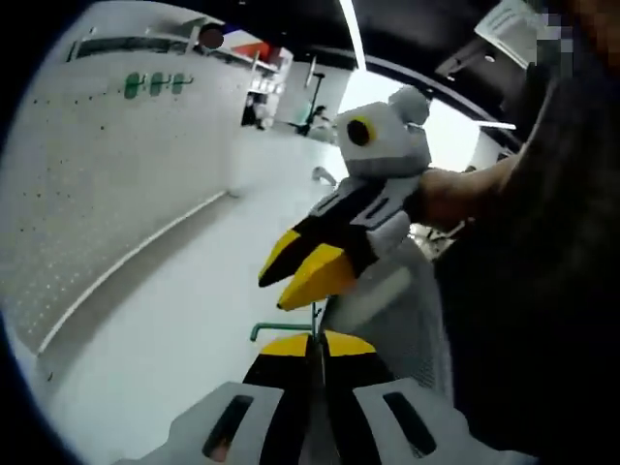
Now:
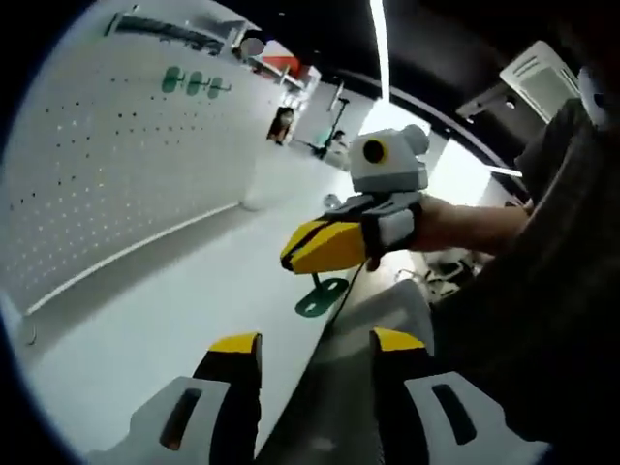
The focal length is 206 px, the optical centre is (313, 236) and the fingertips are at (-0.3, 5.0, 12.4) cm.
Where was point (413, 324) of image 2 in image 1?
[416, 281]
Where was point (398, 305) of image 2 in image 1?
[400, 265]
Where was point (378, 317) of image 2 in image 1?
[382, 281]
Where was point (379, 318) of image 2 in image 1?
[383, 282]
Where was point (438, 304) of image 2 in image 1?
[441, 259]
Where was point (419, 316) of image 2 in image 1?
[422, 274]
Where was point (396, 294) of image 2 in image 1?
[397, 255]
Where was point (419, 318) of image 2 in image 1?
[422, 276]
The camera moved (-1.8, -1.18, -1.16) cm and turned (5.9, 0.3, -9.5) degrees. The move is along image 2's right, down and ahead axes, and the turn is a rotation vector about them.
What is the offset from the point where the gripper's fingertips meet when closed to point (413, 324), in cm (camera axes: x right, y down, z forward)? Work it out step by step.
Same point in image 1: (416, 281)
Lens distortion: too large to triangulate
Depth by eye ≈ 24.8 cm
Right of the camera ≈ 14.1 cm
Down from the camera ≈ 12.3 cm
Offset = (right, down, depth) - fingertips = (14.1, 12.3, 24.8) - (-0.3, 5.0, 12.4) = (14.4, 7.3, 12.4) cm
Between the fingers? no
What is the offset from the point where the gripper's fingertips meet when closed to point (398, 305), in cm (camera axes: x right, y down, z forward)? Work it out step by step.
Same point in image 1: (400, 265)
Lens distortion: small
Corrected for the turn = (400, 265) rotated by (-5.9, -0.3, 9.5) degrees = (393, 301)
Shift in x = 393 - 398 = -5 px, too small to triangulate
Depth by eye ≈ 29.1 cm
Right of the camera ≈ 13.4 cm
Down from the camera ≈ 10.8 cm
Offset = (right, down, depth) - fingertips = (13.4, 10.8, 29.1) - (-0.3, 5.0, 12.4) = (13.7, 5.8, 16.7) cm
Between the fingers? no
